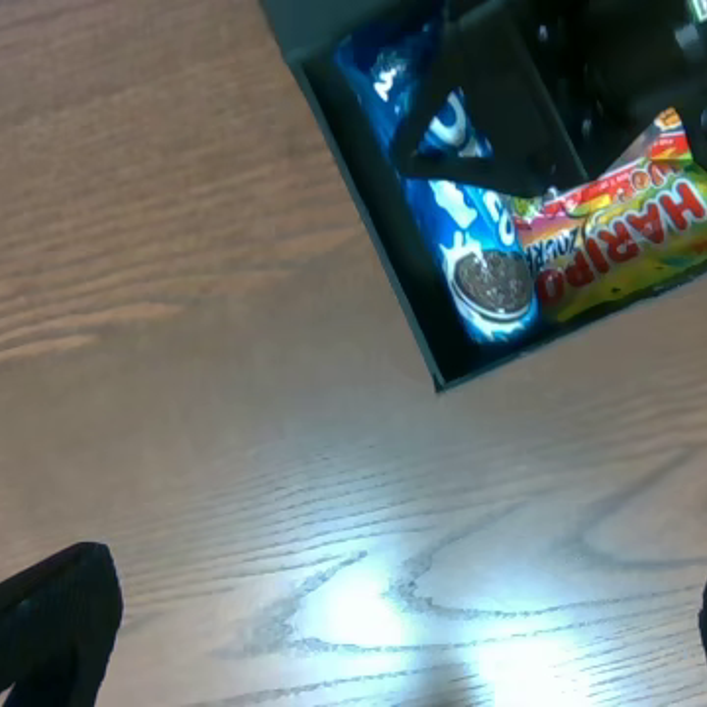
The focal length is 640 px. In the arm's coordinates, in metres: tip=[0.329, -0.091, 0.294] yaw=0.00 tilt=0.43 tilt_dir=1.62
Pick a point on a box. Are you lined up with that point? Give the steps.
Box: at (311, 40)
Where the gripper would land: (412, 395)
Offset right in the image ~ -0.053 m
Offset up in the image ~ 0.185 m
Image right, in the arm's axes = (cos(yaw), sin(yaw)) = (cos(0.00), sin(0.00)) = (1.000, 0.000)
Image up, in the arm's axes = (-sin(yaw), cos(yaw)) = (0.000, 1.000)
Move = offset right * image right + offset up * image up = -0.053 * (1.000, 0.000) + 0.185 * (0.000, 1.000) = (-0.053, 0.185) m
New position = tip + move = (0.329, -0.091) + (-0.053, 0.185) = (0.276, 0.094) m
Length of the move = sqrt((-0.053)**2 + 0.185**2) = 0.192 m
Lined up (within 0.02 m)? 0.192 >= 0.02, so no
